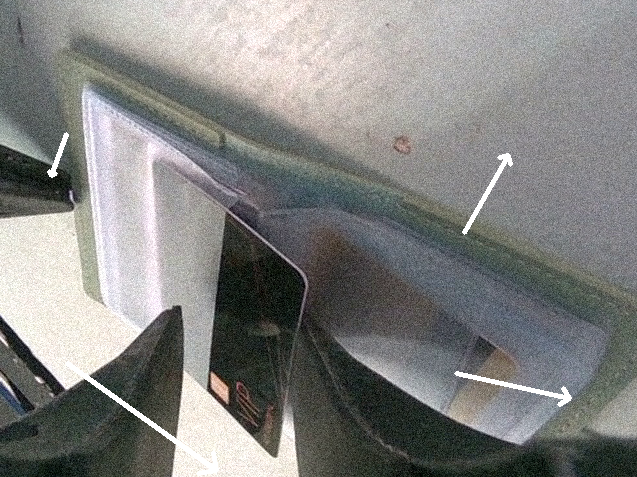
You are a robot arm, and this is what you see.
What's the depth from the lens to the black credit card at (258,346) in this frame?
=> 6in
